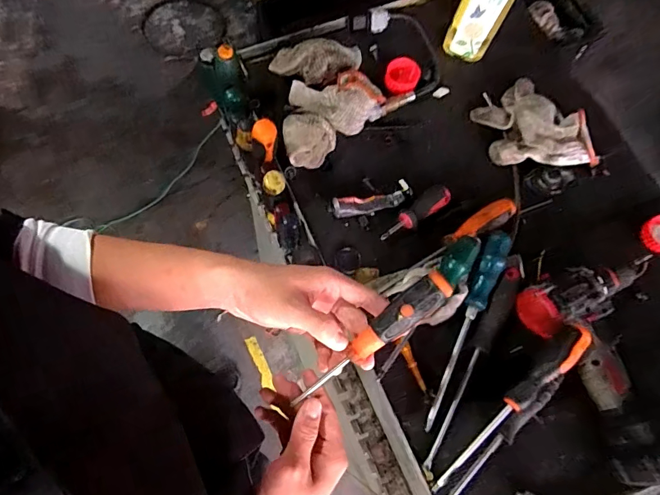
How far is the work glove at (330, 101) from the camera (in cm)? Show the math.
Edges: (281, 49), (323, 164)
Actual span across the view ≈ 16.0 cm
Span in the image = √((323 - 281)² + (164 - 49)²) = 122 px
Focal length ≈ 420 px
Distance from the camera = focal length × actual span / span in the image = 420 × 16.0 / 122 = 55.1 cm
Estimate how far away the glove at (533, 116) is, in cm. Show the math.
Edges: (470, 120), (586, 120)
Actual span across the view ≈ 15.6 cm
Span in the image = 586 - 470 = 116 px
Distance from the camera = focal length × actual span / span in the image = 420 × 15.6 / 116 = 56.5 cm
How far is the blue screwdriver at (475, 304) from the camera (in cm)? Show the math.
Edges: (505, 232), (424, 429)
Actual span across the view ≈ 24.1 cm
Span in the image = √((505 - 424)² + (429 - 232)²) = 213 px
Distance from the camera = focal length × actual span / span in the image = 420 × 24.1 / 213 = 47.5 cm
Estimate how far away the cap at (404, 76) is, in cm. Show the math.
Edges: (402, 56), (402, 94)
Actual span across the view ≈ 5.4 cm
Span in the image = 94 - 56 = 38 px
Distance from the camera = focal length × actual span / span in the image = 420 × 5.4 / 38 = 59.7 cm
